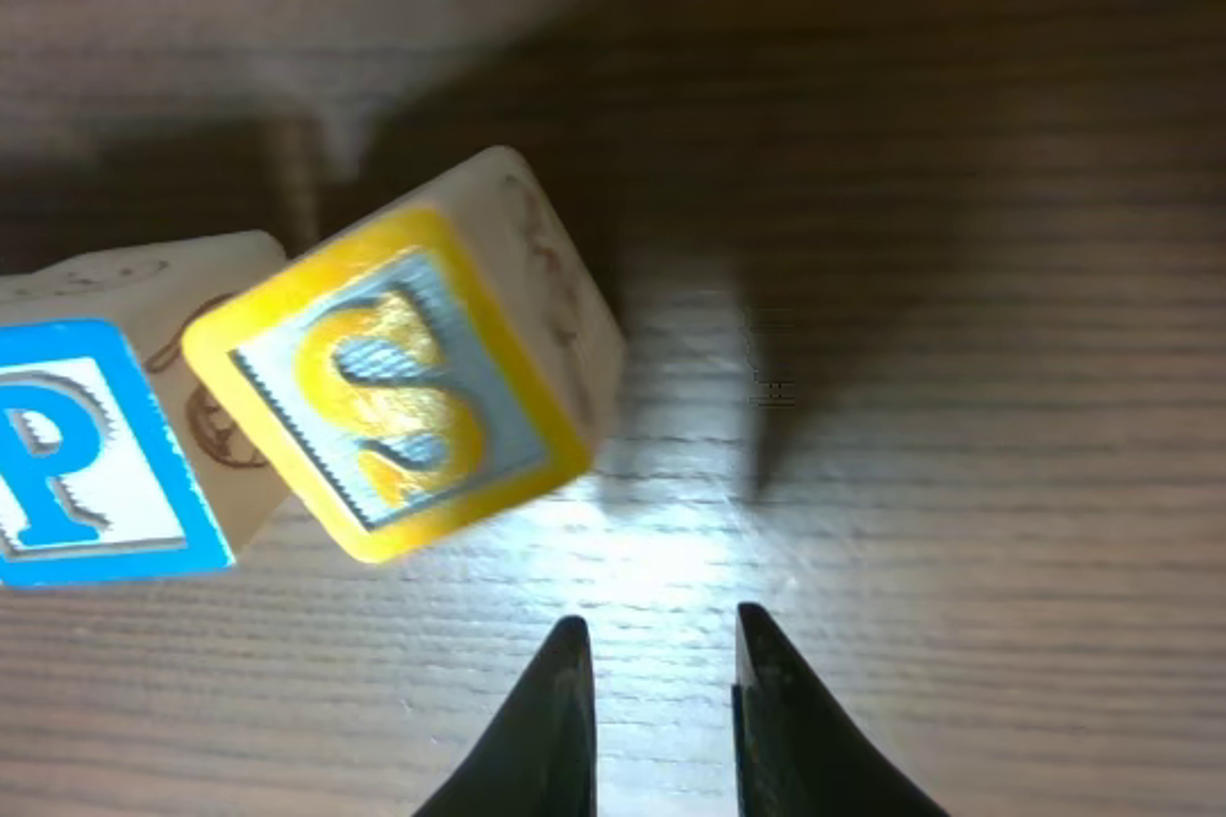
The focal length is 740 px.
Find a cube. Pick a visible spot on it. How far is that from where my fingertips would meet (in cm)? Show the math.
Where the fingertips would meet: pixel (640, 675), depth: about 9.5 cm
Cube: pixel (409, 366), depth: about 6.8 cm
Forward = object depth - fingertip depth = 6.8 - 9.5 = -2.7 cm
Right of the fingertips: about -2.1 cm
Down from the fingertips: about -3.8 cm
Distance = sqrt(forward^2 + right^2 + down^2) = sqrt((-2.7)^2 + (-2.1)^2 + (-3.8)^2) = 5.1 cm
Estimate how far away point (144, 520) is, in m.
0.08
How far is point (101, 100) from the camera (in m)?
0.09
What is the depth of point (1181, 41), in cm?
7.7
